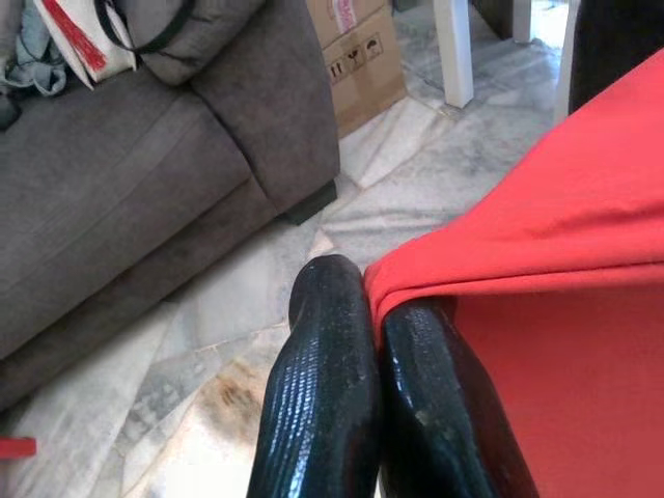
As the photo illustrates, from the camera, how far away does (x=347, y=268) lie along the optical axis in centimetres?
8.0

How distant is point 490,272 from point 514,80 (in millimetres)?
1114

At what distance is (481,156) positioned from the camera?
0.923 metres

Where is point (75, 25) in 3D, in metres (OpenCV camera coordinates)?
(-0.349, -0.297, 0.556)

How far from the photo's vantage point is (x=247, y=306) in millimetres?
906

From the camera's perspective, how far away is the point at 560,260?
70mm

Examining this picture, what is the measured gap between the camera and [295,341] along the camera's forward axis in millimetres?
65

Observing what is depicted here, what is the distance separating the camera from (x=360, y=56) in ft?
3.190

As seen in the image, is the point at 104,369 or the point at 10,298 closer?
the point at 10,298

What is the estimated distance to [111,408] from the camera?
0.873 m

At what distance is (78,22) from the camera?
613 mm

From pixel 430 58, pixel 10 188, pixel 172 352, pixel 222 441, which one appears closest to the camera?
pixel 10 188

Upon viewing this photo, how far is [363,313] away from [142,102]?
0.709 m

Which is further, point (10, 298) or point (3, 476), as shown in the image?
point (3, 476)

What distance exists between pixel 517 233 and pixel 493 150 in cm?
92.7

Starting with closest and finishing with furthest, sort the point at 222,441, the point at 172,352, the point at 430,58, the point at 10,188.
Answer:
the point at 10,188 → the point at 222,441 → the point at 172,352 → the point at 430,58

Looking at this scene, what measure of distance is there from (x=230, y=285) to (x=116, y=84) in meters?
0.459

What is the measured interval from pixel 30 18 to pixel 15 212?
33.9 cm

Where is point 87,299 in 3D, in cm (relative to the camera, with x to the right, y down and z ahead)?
(-46.9, 9.8, 78.6)

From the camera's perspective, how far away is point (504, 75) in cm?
104.2

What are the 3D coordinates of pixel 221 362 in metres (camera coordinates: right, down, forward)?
(-0.234, 0.234, 0.852)

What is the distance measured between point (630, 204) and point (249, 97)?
0.706m

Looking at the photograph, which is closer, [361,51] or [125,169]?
[125,169]
